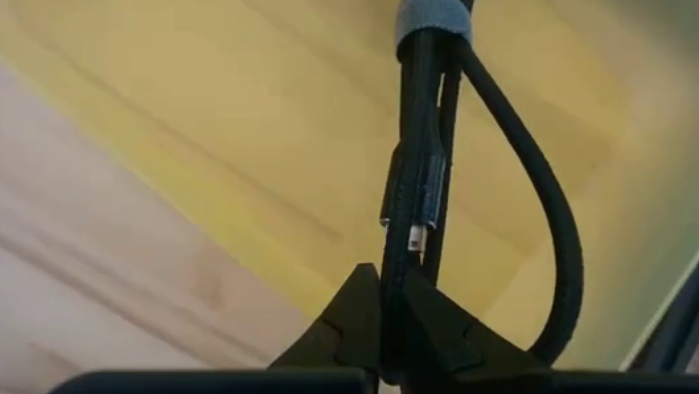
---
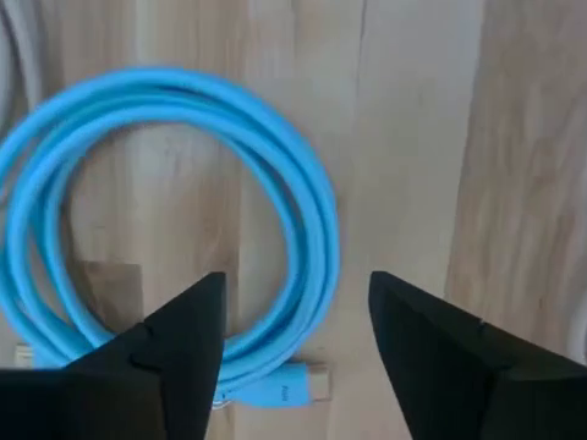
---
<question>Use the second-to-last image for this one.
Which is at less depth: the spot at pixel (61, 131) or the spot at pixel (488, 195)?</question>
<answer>The spot at pixel (61, 131) is the nearer one.</answer>
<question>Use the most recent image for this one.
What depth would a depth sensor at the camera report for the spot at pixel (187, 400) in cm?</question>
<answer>Approximately 6.9 cm.</answer>
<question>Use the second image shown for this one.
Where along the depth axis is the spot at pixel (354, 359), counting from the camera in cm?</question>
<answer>Close to 18.1 cm.</answer>
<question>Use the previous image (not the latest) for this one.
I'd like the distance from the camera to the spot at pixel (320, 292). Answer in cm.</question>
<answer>Approximately 18.1 cm.</answer>
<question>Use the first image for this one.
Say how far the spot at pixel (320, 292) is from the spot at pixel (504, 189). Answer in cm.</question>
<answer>They're about 9.5 cm apart.</answer>
